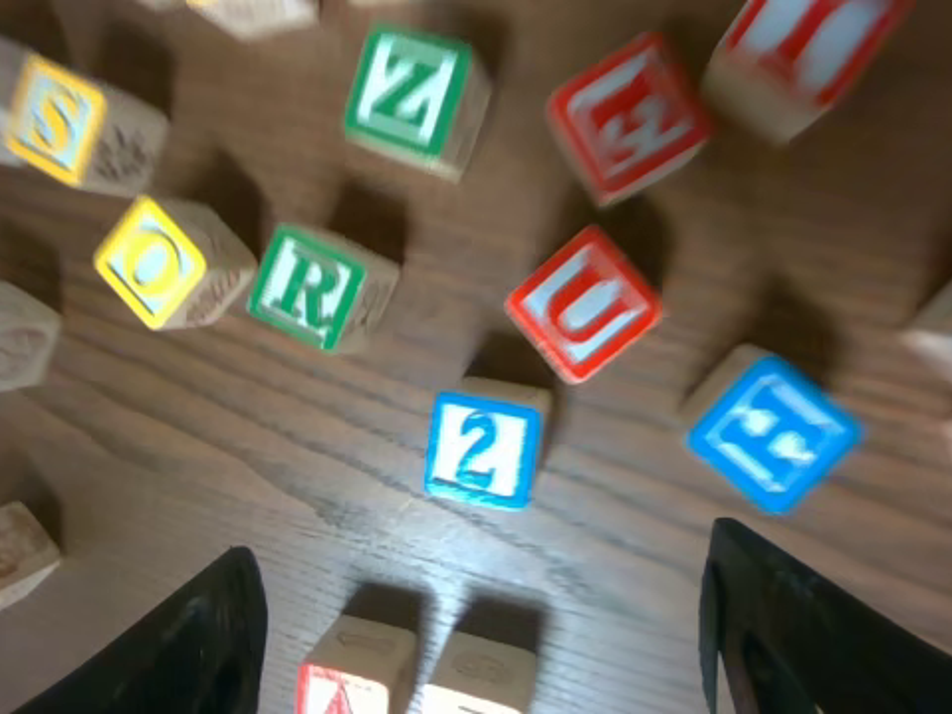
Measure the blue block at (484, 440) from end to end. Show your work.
Physical size ~ 3.0 cm
Opposite edges: (474, 504), (491, 398)
Apparent size = sqrt((491 - 474)**2 + (504 - 398)**2) = 107 px
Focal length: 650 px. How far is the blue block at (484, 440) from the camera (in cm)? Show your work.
Depth = focal length * physical size / apparent size = 650 * 3.0 / 107 = 18.2 cm
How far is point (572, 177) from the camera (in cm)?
19.1
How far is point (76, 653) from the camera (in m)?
0.252
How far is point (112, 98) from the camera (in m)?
0.193
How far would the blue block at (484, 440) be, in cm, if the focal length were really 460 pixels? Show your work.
Depth = focal length * physical size / apparent size = 460 * 3.0 / 107 = 12.9 cm
